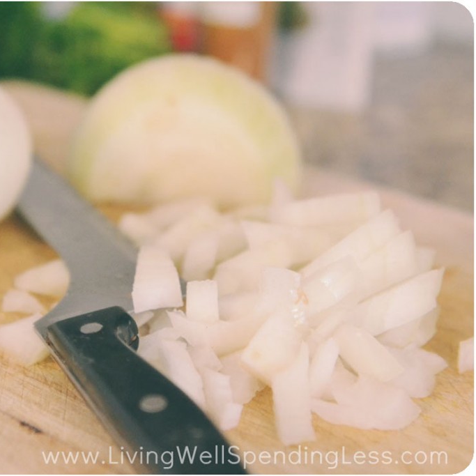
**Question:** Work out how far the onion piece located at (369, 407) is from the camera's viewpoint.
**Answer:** 12.9 in

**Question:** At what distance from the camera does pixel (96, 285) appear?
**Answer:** 14.6 in

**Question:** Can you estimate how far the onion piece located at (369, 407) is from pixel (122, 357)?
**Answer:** 3.1 in

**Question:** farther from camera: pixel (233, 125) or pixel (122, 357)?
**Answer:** Pixel (233, 125)

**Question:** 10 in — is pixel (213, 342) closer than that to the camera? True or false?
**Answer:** False

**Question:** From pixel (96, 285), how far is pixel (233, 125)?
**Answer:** 4.4 in

